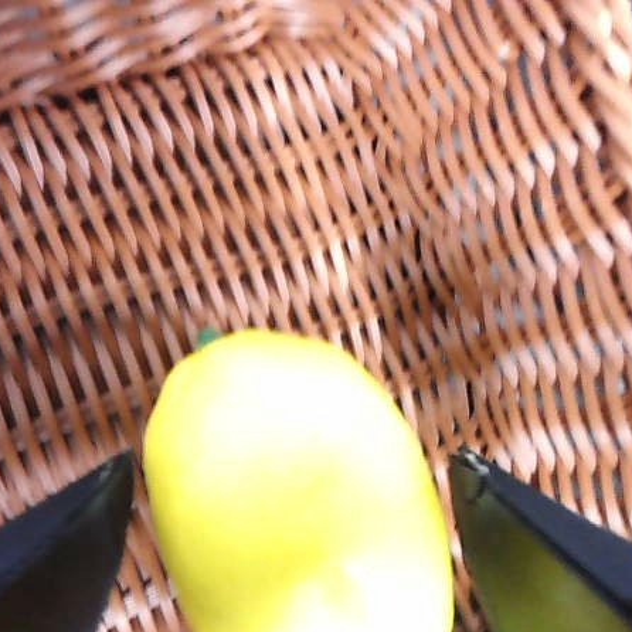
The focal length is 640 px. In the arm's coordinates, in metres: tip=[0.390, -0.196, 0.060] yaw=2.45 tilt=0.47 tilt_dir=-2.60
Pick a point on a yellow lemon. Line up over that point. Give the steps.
Yellow lemon: at (298, 512)
Going straight down, the gripper lands at: (299, 495)
Gap right in the picture ≈ -0.003 m
Gap up in the picture ≈ -0.001 m
Picture right, in the arm's axes = (cos(yaw), sin(yaw)) = (cos(2.45), sin(2.45)) = (-0.770, 0.638)
Picture up, in the arm's axes = (-sin(yaw), cos(yaw)) = (-0.638, -0.770)
Move = gap right * picture right + gap up * picture up = -0.003 * (-0.770, 0.638) + (-0.001) * (-0.638, -0.770) = (0.003, -0.001) m
New position = tip + move = (0.390, -0.196) + (0.003, -0.001) = (0.393, -0.197) m
Distance to move = sqrt(0.003^2 + (-0.001)^2) = 0.003 m
Lined up to begin with (within 0.02 m)? 0.003 < 0.02, so yes
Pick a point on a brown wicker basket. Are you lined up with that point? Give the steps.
Brown wicker basket: at (254, 211)
Going straight down, the gripper lands at: (299, 495)
Gap right in the picture ≈ -0.004 m
Gap up in the picture ≈ 0.067 m
Picture right, in the arm's axes = (cos(yaw), sin(yaw)) = (cos(2.45), sin(2.45)) = (-0.770, 0.638)
Picture up, in the arm's axes = (-sin(yaw), cos(yaw)) = (-0.638, -0.770)
Move = gap right * picture right + gap up * picture up = -0.004 * (-0.770, 0.638) + 0.067 * (-0.638, -0.770) = (-0.040, -0.054) m
New position = tip + move = (0.390, -0.196) + (-0.040, -0.054) = (0.350, -0.250) m
Distance to move = sqrt((-0.040)^2 + (-0.054)^2) = 0.067 m
Lined up (within 0.02 m)? 0.067 >= 0.02, so no
